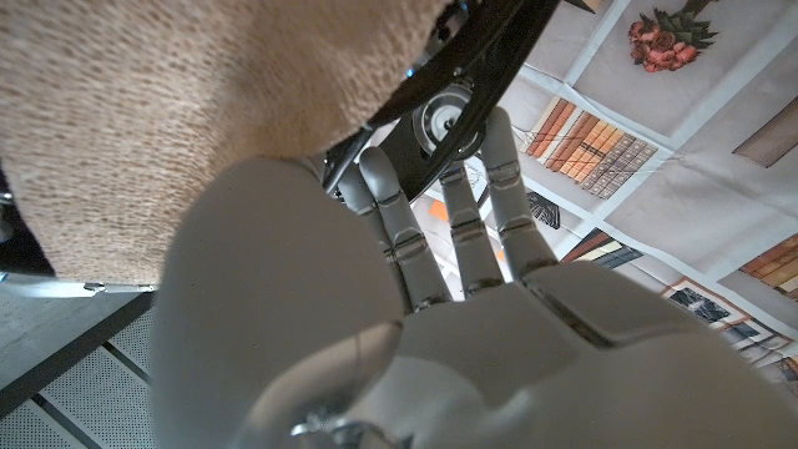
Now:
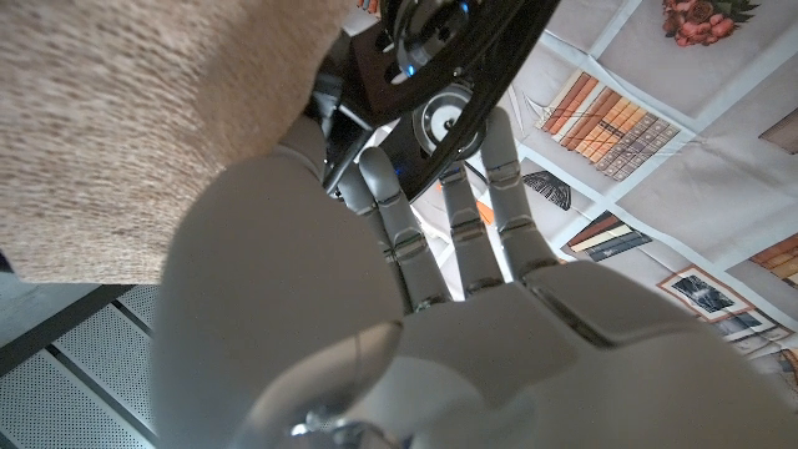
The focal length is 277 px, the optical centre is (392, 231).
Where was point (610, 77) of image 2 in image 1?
[586, 102]
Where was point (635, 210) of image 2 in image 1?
[623, 226]
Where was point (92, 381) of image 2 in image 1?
[84, 434]
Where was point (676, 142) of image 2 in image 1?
[655, 160]
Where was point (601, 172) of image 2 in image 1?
[587, 191]
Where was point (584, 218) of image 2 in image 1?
[574, 236]
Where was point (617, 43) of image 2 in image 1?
[590, 71]
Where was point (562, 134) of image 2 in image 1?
[546, 156]
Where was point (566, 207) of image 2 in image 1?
[556, 226]
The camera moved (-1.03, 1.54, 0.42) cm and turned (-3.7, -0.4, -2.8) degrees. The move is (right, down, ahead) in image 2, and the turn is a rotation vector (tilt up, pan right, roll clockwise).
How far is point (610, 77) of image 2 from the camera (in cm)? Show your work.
Match in image 1: (586, 102)
Lens distortion: small, but non-square pixels can throw off triangulation
Depth by eye ≈ 44.9 cm
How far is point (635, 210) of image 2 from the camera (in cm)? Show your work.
Match in image 1: (623, 226)
Lens distortion: small
Without the rotation = (623, 226) rotated by (3.7, 0.4, 2.8) degrees = (627, 219)
Shift in y = 219 - 210 = 9 px, too small to triangulate
Depth by eye ≈ 52.4 cm
